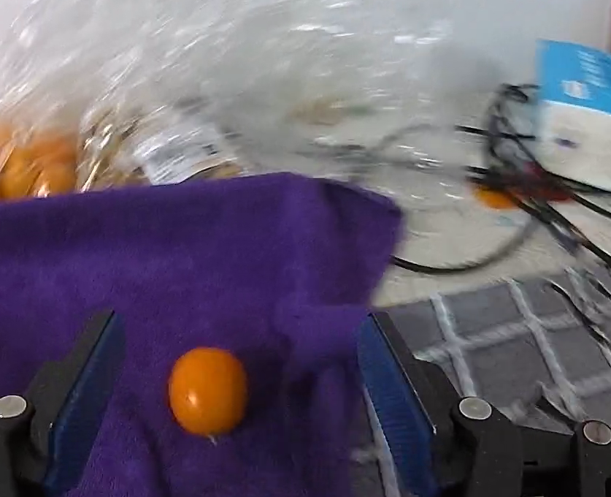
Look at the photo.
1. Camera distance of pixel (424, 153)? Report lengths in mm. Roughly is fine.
~292 mm
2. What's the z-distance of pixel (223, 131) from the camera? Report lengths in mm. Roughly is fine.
~270 mm
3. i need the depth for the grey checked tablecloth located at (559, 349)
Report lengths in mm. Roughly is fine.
~188 mm
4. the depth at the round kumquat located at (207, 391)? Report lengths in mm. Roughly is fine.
~161 mm
